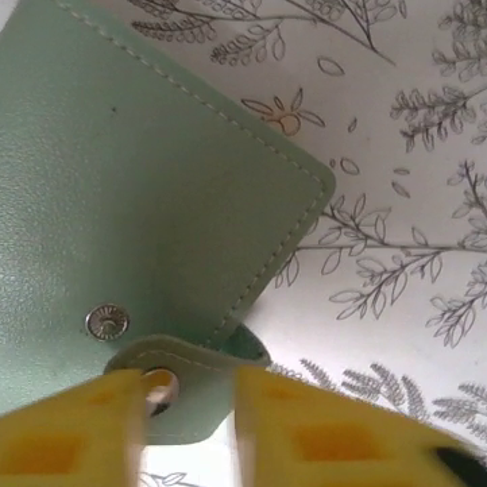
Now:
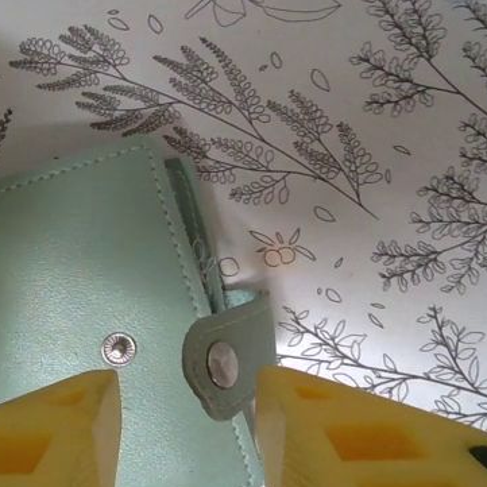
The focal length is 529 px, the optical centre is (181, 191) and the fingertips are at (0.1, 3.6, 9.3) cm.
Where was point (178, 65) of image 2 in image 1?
out of view
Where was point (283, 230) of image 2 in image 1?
[283, 92]
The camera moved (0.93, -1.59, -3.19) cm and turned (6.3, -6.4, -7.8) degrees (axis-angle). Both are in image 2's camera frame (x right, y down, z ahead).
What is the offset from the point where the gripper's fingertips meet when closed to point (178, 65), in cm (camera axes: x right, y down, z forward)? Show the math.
Match in image 1: out of view, so can't triangulate
Depth by eye ≈ 14.6 cm
Right of the camera = (x − centre x) × depth / focal length = (178 − 181) × 14.6 / 529 = -0.1 cm
Down from the camera = (y − centre y) × depth / focal length = (65 − 191) × 14.6 / 529 = -3.5 cm
Offset = (right, down, depth) − fingertips = (-0.1, -3.5, 14.6) − (0.1, 3.6, 9.3) = (-0.2, -7.1, 5.3) cm
If I closed now, would that point be between the fingertips? no
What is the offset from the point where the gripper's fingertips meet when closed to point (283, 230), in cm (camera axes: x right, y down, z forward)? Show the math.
Match in image 1: (283, 92)
Lens distortion: small
With the camera's turn undone = (283, 92) rotated by (-6.3, 6.4, 7.8) degrees = (353, 168)
Shift in x = 353 − 283 = 70 px
Pixels from centre = 353 − 181 = 172 px
Depth = (focal length × move right − pixels from centre × move ahead) / shift = (529 × 0.93 − 172 × (-3.19)) / 70 = (491.97 − (-548.68)) / 70 = 1040.65 / 70 = 14.9 cm
Right of the camera = (x − centre x) × depth / focal length = (283 − 181) × 14.9 / 529 = 2.9 cm
Down from the camera = (y − centre y) × depth / focal length = (230 − 191) × 14.9 / 529 = 1.1 cm
Offset = (right, down, depth) − fingertips = (2.9, 1.1, 14.9) − (0.1, 3.6, 9.3) = (2.8, -2.5, 5.6) cm
If I closed now, would that point be between the fingertips? no
